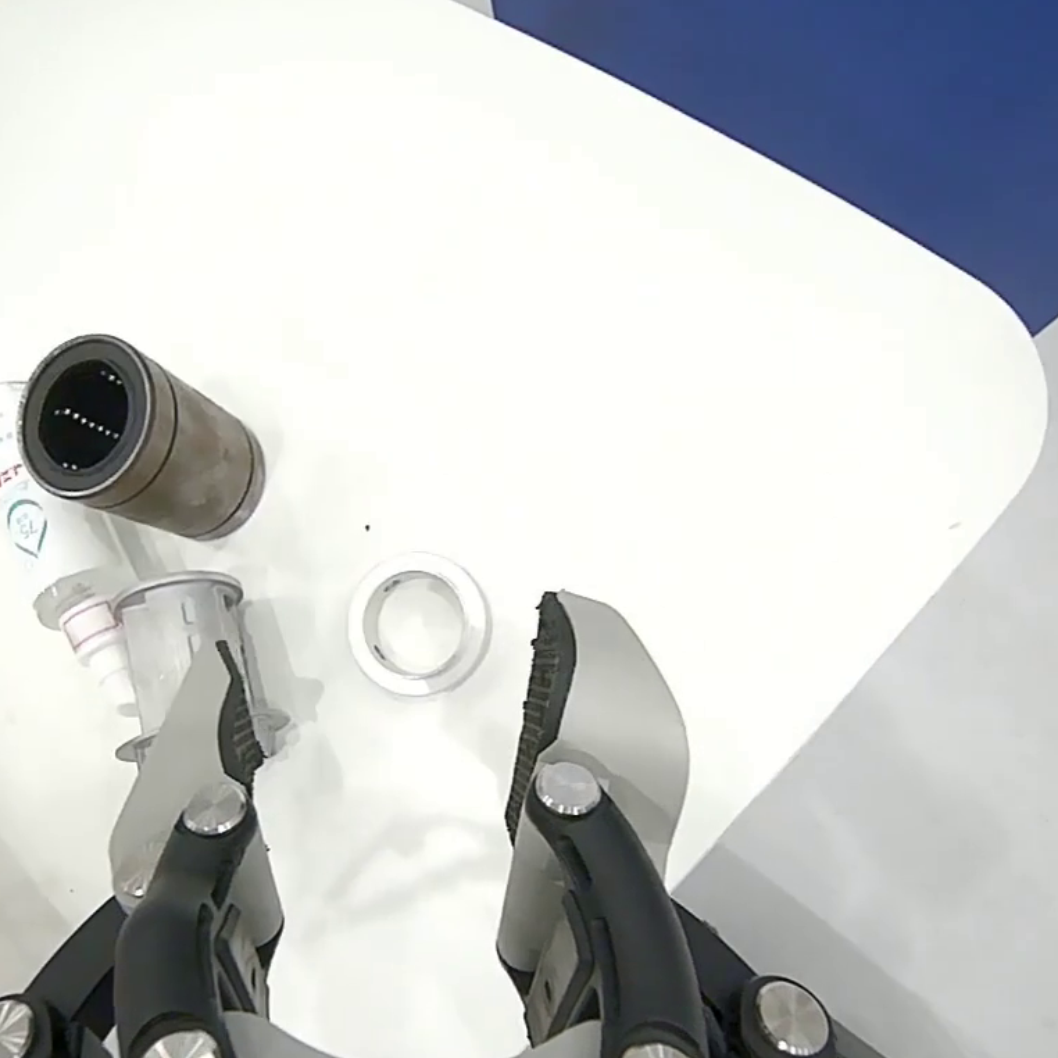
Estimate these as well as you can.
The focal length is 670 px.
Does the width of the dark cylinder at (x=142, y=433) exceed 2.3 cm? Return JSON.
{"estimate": true}

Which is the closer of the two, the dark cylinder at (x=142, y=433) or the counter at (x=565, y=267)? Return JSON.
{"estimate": "dark cylinder"}

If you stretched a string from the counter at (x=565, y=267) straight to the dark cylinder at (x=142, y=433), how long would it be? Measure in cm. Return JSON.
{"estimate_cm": 15.4}

